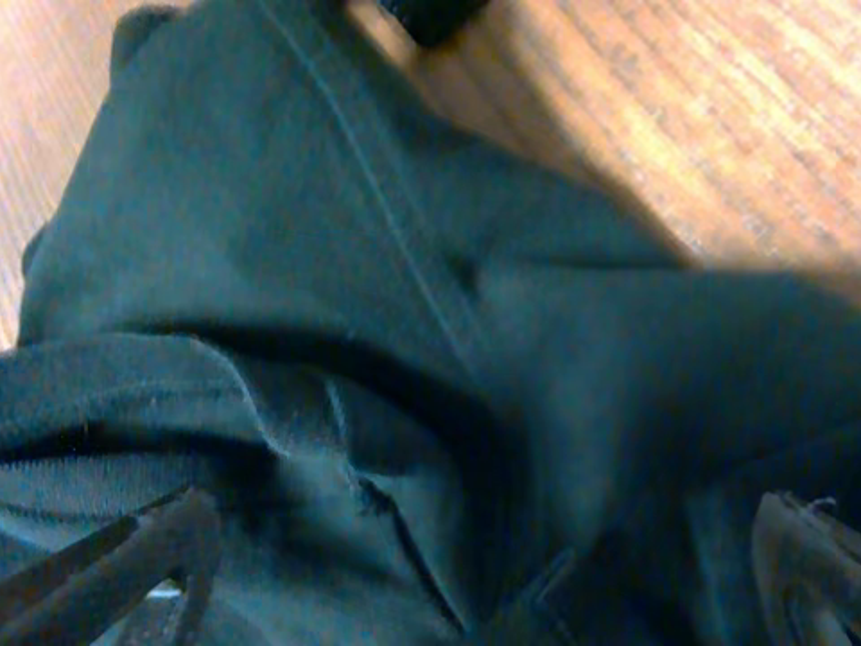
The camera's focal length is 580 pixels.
* **finger-to-shirt seen at (454,341) gap:** 4.6cm
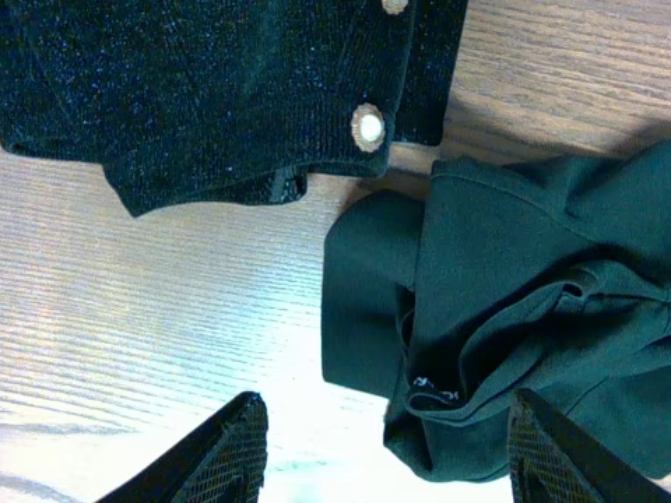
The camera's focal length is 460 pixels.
* **finger-to-pale button gap:** 16.0cm
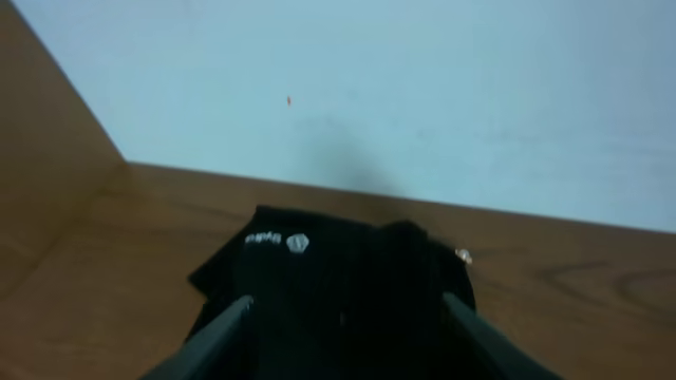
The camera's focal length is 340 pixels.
* **finger-to-small white logo seen at (299,243) gap:** 29.3cm
